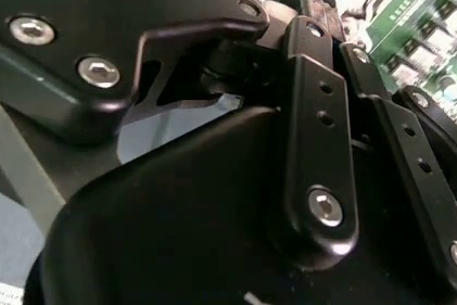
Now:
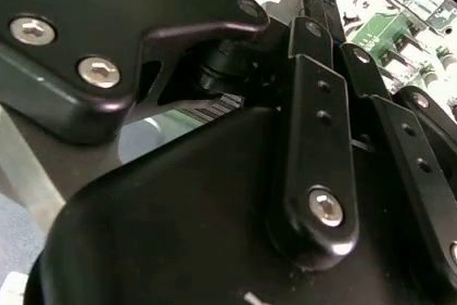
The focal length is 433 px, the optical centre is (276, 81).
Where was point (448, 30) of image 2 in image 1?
out of view
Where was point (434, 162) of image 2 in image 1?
on the gripper
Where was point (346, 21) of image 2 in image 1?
out of view
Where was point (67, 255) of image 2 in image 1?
on the gripper
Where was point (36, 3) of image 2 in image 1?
on the gripper
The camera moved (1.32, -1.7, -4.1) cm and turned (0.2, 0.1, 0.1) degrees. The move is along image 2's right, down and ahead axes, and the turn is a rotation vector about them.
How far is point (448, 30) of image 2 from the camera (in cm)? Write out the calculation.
Match in image 1: out of view, so can't triangulate
Depth: about 20.7 cm
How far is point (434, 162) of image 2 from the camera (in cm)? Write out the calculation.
Match in image 1: it moves with the camera, so can't triangulate
Depth: about 9.6 cm
